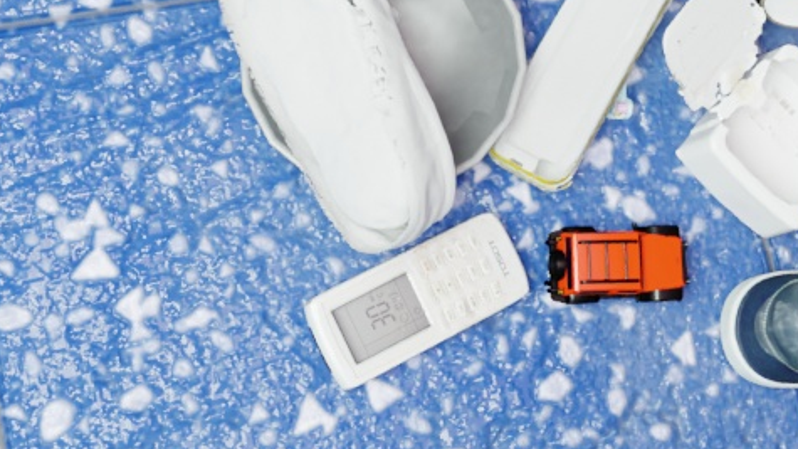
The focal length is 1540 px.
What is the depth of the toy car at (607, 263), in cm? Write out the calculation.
Edge pixels: (548, 266), (684, 262)
Physical span across the line of sight ≈ 8.9 cm
Span in pixels = √((684 - 548)² + (266 - 262)²) = 136 px
Depth = focal length · physical span / span in pixels = 1540 · 8.9 / 136 = 100.8 cm
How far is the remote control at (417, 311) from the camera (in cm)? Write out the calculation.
Edge pixels: (319, 348), (515, 249)
Physical span across the line of sight ≈ 13.7 cm
Span in pixels = √((515 - 319)² + (348 - 249)²) = 220 px
Depth = focal length · physical span / span in pixels = 1540 · 13.7 / 220 = 95.9 cm
